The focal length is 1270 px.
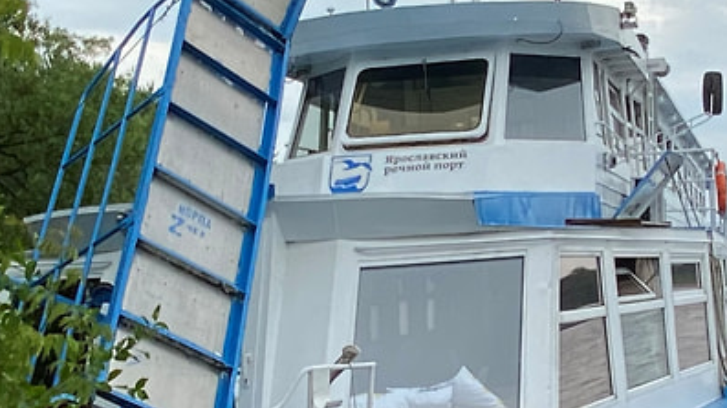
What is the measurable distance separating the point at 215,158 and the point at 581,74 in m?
4.04

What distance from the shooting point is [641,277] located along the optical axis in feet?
35.0

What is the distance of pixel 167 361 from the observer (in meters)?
7.90

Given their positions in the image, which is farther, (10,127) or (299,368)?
(10,127)

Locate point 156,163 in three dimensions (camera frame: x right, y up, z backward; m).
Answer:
(-1.29, 0.25, -8.19)

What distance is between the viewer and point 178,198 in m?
8.37

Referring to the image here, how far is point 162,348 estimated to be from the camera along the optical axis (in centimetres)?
790

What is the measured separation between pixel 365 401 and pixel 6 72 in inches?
410

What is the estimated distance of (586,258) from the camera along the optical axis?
954 centimetres

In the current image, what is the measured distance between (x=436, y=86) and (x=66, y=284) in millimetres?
7169

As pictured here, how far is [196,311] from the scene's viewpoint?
8255 millimetres

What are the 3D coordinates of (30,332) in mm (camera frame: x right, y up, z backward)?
(-986, -385, -3861)

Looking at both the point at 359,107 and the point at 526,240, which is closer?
the point at 526,240

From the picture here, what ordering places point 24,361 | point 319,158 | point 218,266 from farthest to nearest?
point 319,158 → point 218,266 → point 24,361

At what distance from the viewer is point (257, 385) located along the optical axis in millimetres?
9238

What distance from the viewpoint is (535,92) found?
11.3 meters

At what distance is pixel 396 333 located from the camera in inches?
356

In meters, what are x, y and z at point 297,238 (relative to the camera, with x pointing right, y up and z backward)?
(-0.47, -0.26, -9.28)

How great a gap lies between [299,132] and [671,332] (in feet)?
13.0

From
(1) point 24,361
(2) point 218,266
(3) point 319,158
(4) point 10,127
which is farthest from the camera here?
(4) point 10,127

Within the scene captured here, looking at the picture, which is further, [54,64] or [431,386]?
[54,64]

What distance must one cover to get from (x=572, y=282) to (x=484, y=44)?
2679 mm

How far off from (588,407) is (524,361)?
895mm
